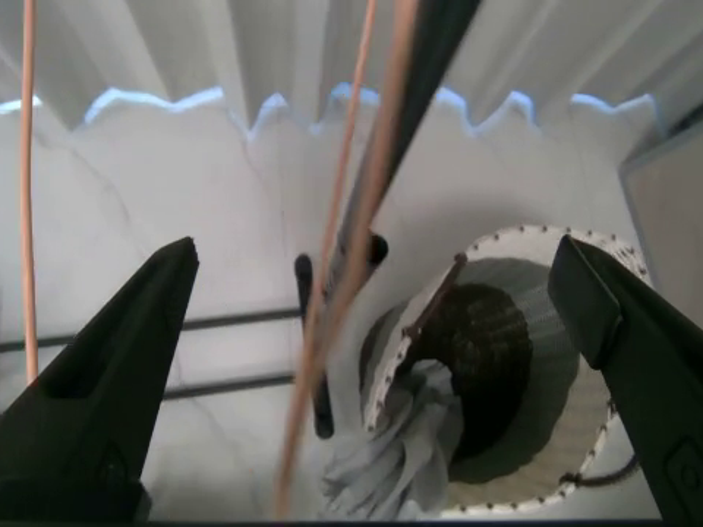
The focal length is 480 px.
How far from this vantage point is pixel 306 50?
0.98 meters

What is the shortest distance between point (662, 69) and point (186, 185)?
1.26 metres

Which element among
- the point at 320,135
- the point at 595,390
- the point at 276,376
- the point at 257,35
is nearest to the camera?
the point at 595,390

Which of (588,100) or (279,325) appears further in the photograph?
(588,100)

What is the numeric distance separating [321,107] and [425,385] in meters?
0.70

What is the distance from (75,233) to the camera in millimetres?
1074

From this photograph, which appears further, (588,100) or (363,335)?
(588,100)

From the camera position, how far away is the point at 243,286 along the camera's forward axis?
109.8cm

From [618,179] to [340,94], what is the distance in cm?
79.9

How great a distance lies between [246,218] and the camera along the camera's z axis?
113.9cm

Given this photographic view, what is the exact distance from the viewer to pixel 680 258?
46.13 inches

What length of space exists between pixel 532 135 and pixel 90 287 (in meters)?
1.19

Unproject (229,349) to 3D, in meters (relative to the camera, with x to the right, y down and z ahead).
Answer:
(-0.275, 0.192, 1.057)

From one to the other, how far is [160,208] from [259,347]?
408 millimetres

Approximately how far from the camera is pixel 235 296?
1.09m

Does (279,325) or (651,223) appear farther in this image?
(651,223)

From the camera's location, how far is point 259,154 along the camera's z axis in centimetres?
118.5

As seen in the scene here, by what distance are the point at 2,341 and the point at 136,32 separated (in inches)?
28.09

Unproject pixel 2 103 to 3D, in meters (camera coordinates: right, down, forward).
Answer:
(-0.843, -0.387, 1.109)

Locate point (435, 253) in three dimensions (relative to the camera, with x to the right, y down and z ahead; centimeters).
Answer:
(20.7, -2.3, 118.4)

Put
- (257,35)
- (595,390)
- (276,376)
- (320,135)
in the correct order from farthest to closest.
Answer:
(320,135)
(276,376)
(257,35)
(595,390)

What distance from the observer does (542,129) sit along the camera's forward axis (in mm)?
1326

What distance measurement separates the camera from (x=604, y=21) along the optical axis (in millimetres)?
1019
